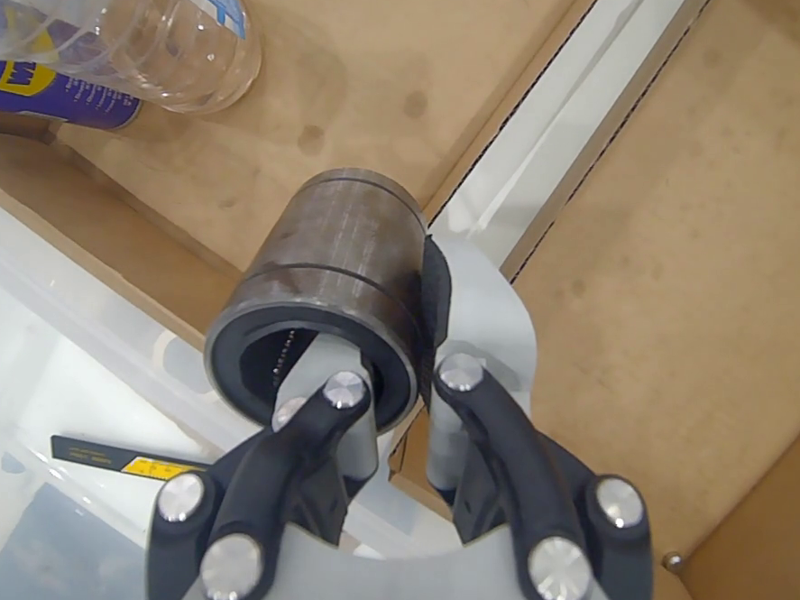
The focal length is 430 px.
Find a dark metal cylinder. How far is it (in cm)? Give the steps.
Pixel: (338, 265)
Endpoints: (234, 291), (420, 302)
Size in the image = sqrt((420 - 234)**2 + (302 - 291)**2) = 186 px
Actual size ~ 4.5 cm
Distance from the camera = focal length * actual size / size in the image = 430 * 4.5 / 186 = 10.4 cm
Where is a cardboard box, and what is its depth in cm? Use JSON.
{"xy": [751, 295], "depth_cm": 22.7}
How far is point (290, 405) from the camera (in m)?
0.09
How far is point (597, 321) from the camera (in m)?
0.23
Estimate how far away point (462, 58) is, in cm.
21.5
